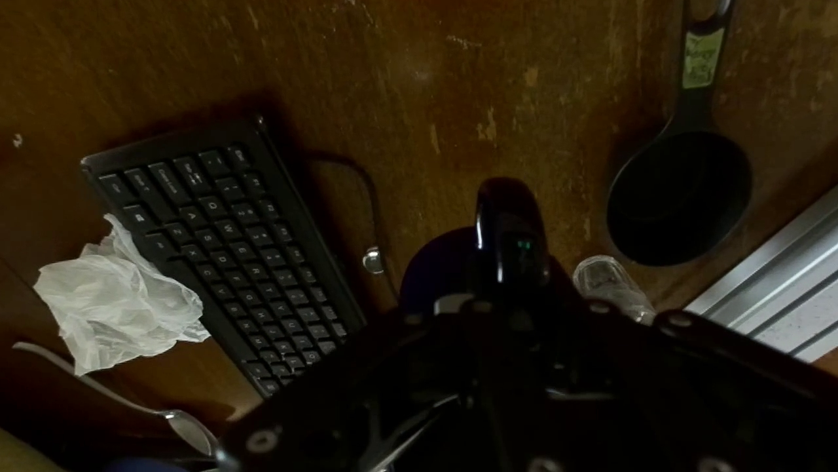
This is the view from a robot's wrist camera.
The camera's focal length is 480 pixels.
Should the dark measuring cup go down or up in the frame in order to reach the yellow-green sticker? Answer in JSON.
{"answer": "up"}
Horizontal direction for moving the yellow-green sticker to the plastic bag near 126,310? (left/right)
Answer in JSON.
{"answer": "left"}
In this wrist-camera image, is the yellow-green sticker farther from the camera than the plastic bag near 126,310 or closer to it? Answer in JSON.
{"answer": "closer"}
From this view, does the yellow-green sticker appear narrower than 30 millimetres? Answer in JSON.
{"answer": true}
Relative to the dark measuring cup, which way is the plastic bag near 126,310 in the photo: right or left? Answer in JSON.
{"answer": "left"}
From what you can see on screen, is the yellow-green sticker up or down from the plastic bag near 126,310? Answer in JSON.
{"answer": "up"}
